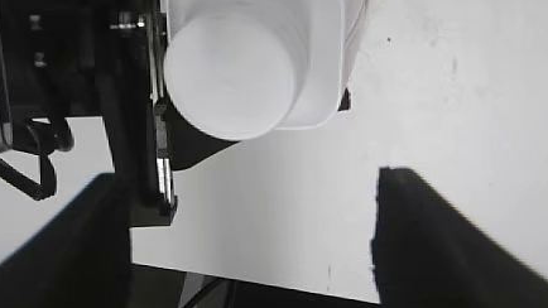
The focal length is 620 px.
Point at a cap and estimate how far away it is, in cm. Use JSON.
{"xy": [229, 75], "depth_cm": 16.8}
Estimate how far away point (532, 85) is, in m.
0.270
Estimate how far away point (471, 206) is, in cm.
30.0
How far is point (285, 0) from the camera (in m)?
0.178
